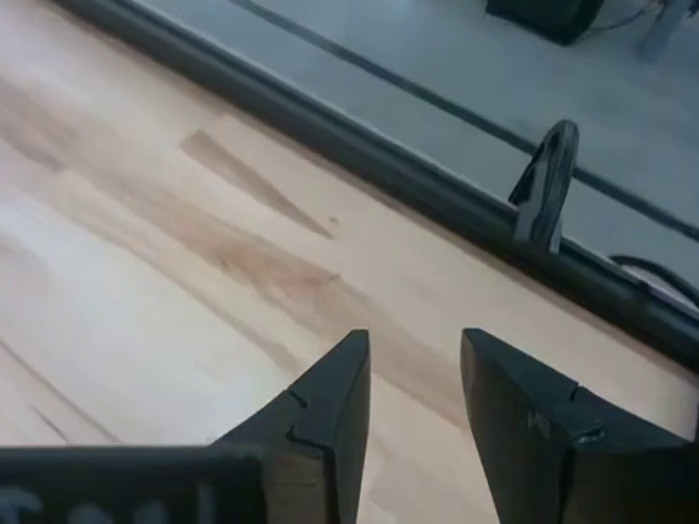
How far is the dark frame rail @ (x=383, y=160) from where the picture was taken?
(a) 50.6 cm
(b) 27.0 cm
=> b
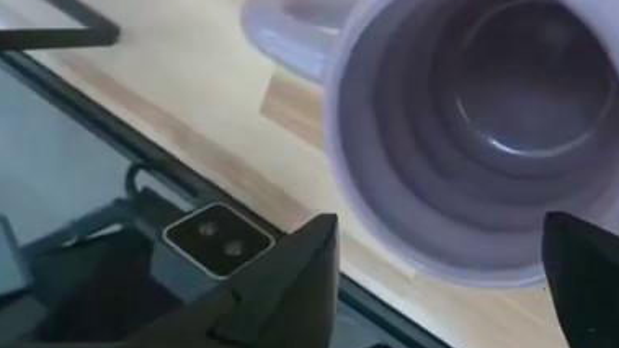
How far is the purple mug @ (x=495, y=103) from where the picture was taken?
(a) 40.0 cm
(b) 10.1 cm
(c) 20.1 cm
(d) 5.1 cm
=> c
